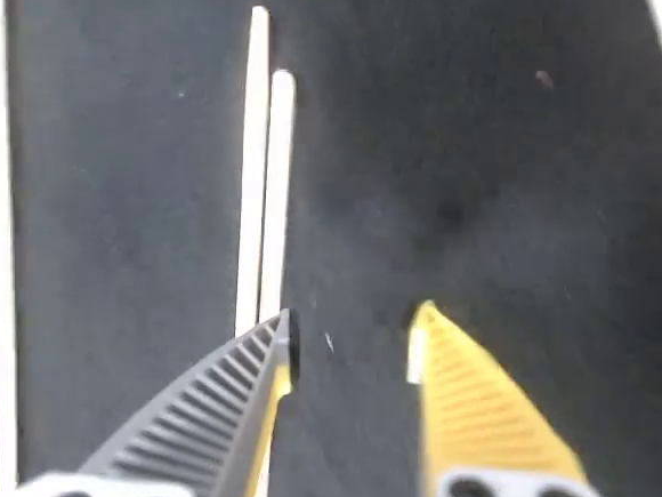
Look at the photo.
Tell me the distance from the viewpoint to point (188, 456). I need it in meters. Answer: 0.086 meters
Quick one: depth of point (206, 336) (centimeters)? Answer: 17.1 centimeters
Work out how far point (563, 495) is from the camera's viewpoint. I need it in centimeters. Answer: 7.5 centimeters
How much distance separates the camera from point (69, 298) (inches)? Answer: 6.7 inches
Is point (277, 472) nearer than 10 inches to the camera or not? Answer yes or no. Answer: yes
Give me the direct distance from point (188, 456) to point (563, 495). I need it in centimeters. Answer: 5.9 centimeters
